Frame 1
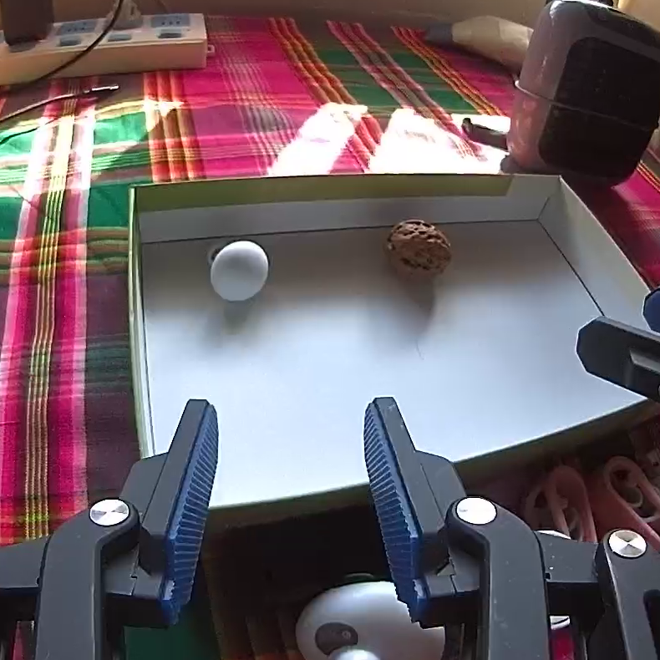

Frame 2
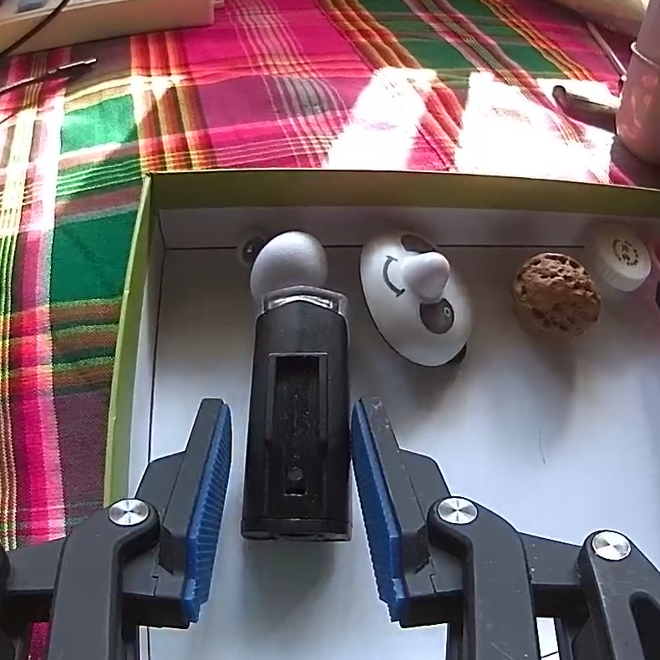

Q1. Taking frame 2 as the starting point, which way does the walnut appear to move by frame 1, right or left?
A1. left

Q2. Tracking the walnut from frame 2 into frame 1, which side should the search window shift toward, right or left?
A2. left

